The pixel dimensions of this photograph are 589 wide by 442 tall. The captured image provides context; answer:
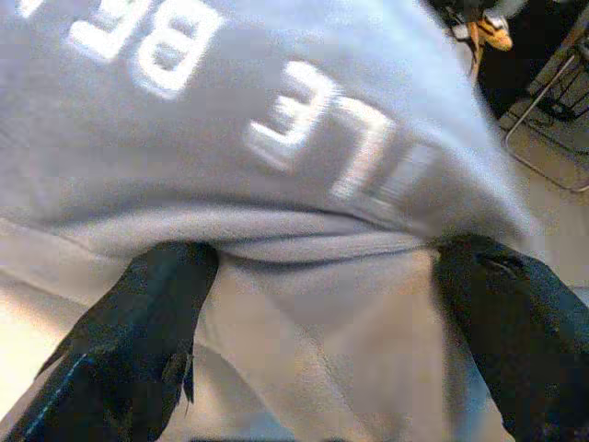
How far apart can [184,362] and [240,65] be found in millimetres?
62

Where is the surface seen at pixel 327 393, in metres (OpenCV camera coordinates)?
(0.007, 0.044, 0.098)

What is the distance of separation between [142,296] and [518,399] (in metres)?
0.072

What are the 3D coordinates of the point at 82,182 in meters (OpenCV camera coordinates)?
(-0.050, -0.009, 0.088)

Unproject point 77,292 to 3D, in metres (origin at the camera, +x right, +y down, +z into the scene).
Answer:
(-0.059, 0.019, 0.101)

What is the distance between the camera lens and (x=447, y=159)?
0.083 metres

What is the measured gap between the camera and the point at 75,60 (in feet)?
0.266

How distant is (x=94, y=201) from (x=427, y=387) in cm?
9.0

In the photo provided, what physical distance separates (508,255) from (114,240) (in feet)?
0.293

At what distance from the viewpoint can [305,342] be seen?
0.097 m

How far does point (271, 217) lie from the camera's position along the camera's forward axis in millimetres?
85

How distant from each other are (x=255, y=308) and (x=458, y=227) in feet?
0.181

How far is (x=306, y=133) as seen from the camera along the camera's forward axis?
78 millimetres

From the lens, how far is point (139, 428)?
0.064 meters

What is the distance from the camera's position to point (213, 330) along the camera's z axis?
104mm

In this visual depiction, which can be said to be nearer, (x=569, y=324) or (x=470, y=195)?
(x=569, y=324)

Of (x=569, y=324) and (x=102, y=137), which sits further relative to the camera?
(x=102, y=137)

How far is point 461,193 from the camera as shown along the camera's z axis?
0.089m

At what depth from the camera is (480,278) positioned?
0.083m

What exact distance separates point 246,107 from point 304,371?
0.218 ft
